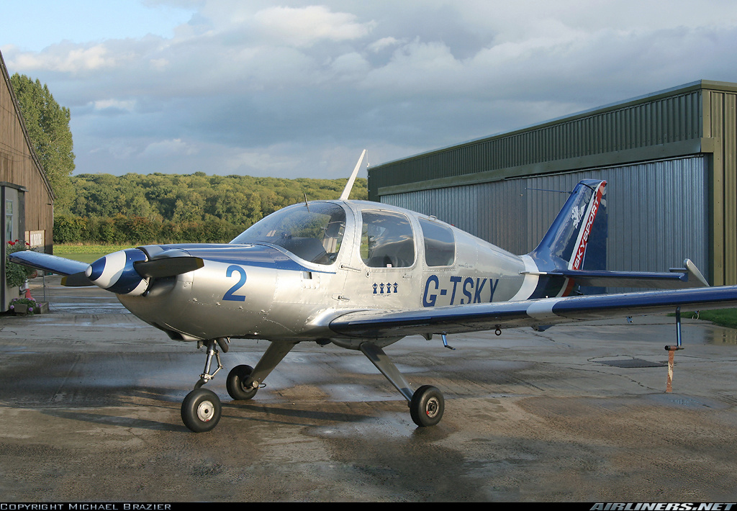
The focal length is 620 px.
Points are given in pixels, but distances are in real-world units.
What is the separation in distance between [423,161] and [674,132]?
14043mm

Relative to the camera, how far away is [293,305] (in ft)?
19.0

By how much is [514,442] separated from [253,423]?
245 cm

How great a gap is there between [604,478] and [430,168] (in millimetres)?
23424

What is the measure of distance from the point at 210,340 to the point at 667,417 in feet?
15.1

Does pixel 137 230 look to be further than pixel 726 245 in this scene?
Yes

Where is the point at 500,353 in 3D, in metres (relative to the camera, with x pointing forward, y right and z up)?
(10.27, 2.18, -1.61)

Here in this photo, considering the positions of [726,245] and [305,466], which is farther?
[726,245]

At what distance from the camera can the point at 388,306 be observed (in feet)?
21.3

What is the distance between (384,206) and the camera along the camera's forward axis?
676 centimetres

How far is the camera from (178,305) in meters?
5.20

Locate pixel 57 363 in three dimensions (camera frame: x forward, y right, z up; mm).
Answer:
(8805, -4388, -1530)

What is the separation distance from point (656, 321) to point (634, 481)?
442 inches

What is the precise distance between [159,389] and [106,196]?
7263 cm

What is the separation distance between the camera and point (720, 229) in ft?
47.1

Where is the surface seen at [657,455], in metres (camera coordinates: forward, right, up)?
(5.09, 2.36, -1.64)

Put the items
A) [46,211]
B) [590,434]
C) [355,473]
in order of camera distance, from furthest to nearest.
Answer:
[46,211], [590,434], [355,473]

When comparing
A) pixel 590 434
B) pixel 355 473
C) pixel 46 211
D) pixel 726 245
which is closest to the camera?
pixel 355 473

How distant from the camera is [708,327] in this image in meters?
13.2

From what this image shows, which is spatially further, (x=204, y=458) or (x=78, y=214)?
(x=78, y=214)

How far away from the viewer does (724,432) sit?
5.78 meters

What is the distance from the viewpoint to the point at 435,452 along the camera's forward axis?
5176 millimetres

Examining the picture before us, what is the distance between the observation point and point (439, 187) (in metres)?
26.2
